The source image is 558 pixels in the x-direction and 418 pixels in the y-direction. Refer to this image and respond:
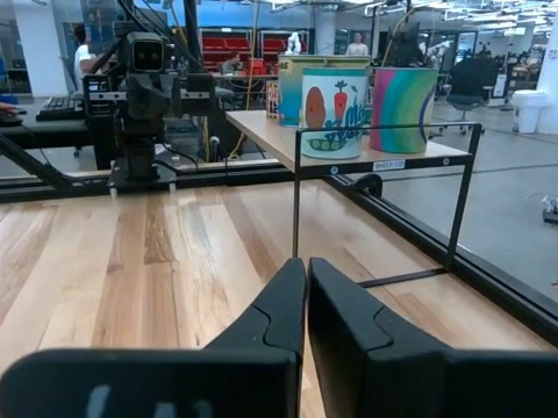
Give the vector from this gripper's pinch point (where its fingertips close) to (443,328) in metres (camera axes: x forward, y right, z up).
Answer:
(0.255, 0.149, -0.095)

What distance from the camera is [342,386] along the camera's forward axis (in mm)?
72

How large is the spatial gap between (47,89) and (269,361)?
15.077 ft

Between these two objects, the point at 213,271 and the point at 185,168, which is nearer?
the point at 213,271

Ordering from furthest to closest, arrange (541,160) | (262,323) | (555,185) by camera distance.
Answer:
(541,160), (555,185), (262,323)

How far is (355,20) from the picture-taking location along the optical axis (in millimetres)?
4148

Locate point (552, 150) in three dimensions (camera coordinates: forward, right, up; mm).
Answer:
(3674, 2639, 566)

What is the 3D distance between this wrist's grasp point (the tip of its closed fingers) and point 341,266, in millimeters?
373

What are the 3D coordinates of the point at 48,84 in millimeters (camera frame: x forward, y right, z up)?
(3761, -2336, 1263)

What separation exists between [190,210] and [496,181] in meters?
3.427

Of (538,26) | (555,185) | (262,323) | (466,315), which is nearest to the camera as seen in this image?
(262,323)

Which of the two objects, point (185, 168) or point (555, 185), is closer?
point (185, 168)

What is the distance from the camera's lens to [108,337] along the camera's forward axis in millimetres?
344

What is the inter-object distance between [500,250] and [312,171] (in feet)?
7.418

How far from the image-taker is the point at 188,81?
1.850ft

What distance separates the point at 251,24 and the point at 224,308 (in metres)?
3.946

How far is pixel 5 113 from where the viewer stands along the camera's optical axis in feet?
3.474

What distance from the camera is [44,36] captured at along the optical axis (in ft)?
11.845

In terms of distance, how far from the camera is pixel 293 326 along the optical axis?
6.6 centimetres

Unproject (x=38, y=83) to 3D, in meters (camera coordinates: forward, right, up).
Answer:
(3.745, -2.422, 1.271)

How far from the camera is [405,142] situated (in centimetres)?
39.9

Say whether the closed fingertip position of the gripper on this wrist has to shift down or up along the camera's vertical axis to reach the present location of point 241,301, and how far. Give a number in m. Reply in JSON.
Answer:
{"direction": "down", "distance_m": 0.079}

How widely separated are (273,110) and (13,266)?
431 millimetres

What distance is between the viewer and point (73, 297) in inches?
15.77

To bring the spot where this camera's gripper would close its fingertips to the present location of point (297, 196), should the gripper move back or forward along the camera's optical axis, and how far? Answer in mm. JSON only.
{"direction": "forward", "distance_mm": 255}

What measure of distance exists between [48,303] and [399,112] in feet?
1.367

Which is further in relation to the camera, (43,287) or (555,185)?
(555,185)
